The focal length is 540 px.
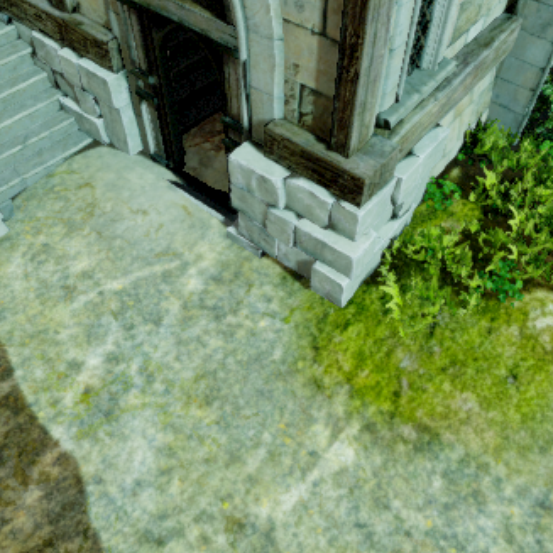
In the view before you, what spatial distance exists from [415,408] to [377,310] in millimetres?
1184

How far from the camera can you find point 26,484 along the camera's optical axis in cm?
534

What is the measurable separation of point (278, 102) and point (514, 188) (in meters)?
3.47

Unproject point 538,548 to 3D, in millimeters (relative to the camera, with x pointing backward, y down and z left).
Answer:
(-4939, 2431, -2374)

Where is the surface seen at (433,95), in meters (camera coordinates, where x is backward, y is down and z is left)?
(-5.79, -2.03, -1.77)

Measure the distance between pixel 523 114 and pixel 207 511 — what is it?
264 inches

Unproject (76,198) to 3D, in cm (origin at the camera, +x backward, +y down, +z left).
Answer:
(-744, -108, 267)

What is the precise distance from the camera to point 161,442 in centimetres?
555

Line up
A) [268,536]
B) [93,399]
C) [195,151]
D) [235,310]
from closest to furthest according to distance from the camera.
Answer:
1. [268,536]
2. [93,399]
3. [235,310]
4. [195,151]

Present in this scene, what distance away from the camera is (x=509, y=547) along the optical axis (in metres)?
4.95

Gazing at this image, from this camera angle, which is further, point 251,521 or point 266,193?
point 266,193

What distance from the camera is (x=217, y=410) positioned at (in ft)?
18.8

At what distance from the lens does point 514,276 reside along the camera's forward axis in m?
6.25

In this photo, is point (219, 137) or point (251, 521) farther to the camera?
point (219, 137)

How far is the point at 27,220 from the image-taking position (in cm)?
726

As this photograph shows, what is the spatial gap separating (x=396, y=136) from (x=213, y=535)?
412 cm

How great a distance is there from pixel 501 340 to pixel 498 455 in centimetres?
124

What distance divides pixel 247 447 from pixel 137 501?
3.56 ft

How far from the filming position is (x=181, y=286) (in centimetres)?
665

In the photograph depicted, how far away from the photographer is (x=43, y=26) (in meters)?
7.08

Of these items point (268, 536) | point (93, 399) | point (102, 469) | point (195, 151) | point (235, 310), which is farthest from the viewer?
point (195, 151)

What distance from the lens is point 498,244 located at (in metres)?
6.40

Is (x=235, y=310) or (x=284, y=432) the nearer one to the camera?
(x=284, y=432)
